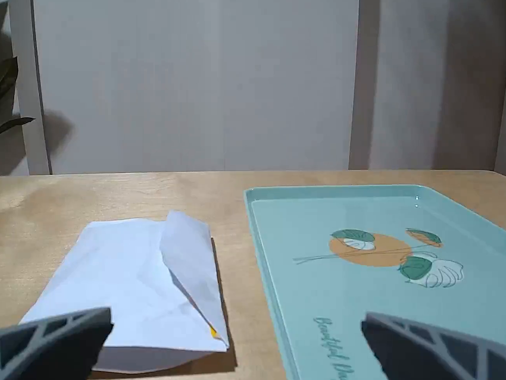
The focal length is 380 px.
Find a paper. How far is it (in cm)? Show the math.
Position in the image: (126, 266)
Endpoints: (30, 308), (217, 284)
Apparent span = √((217 − 30)² + (308 − 284)²) = 189 px
Physical span ≈ 11.8 cm
Distance from the camera = focal length × physical span ÷ apparent span = 380 × 11.8 ÷ 189 = 23.7 cm
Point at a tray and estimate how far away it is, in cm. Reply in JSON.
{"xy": [341, 253], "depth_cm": 33.0}
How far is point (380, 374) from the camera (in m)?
0.20
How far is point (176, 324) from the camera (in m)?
0.21
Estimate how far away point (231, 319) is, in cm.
24.9
